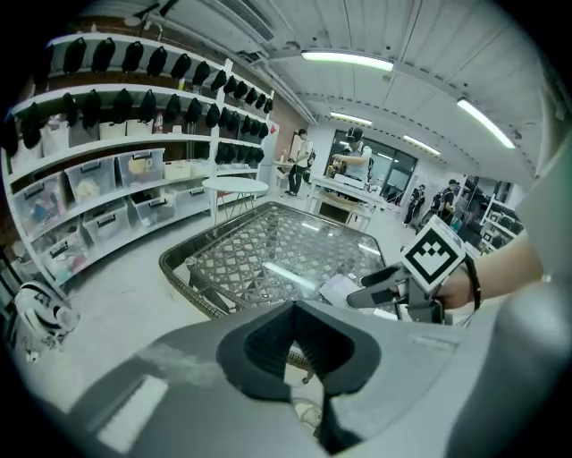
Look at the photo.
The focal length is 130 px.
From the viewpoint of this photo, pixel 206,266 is 301 millimeters away.
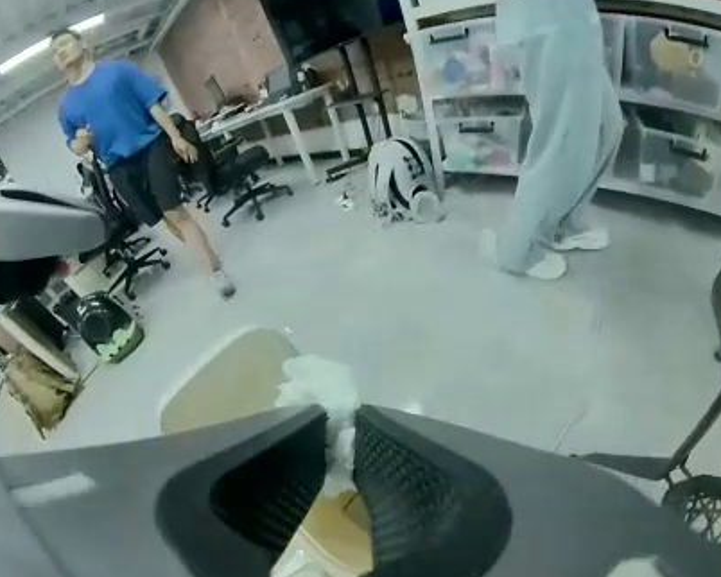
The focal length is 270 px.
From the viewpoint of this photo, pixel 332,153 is 2575 millimeters away.
